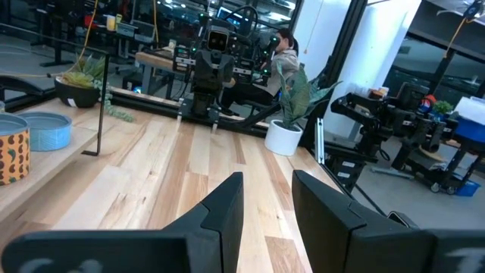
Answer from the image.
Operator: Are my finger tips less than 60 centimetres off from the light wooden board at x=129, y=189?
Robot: Yes
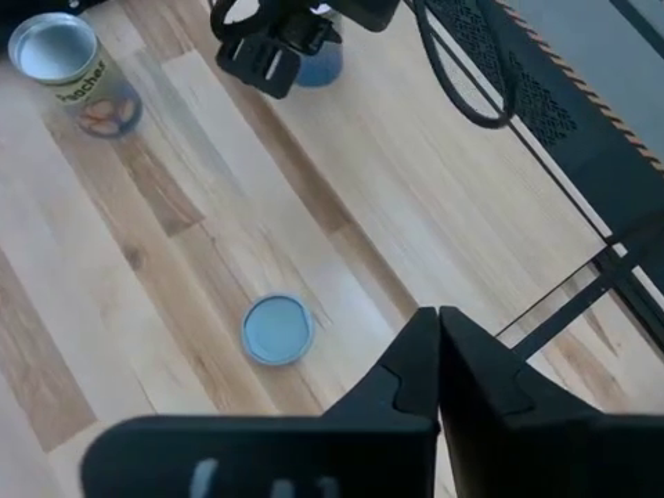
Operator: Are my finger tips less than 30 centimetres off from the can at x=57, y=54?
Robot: No
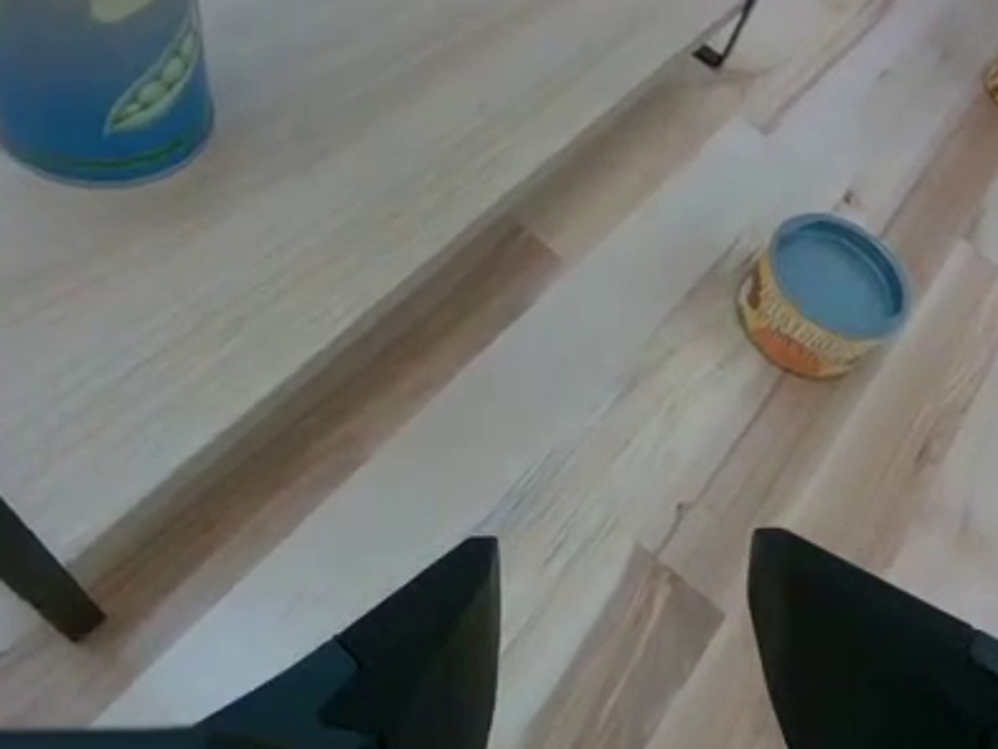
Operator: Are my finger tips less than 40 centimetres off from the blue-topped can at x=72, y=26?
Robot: Yes
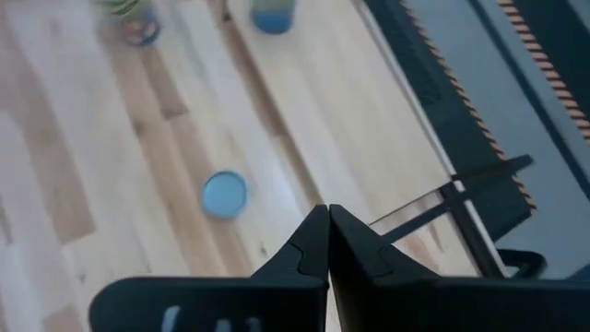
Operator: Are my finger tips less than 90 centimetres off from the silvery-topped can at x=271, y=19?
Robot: Yes
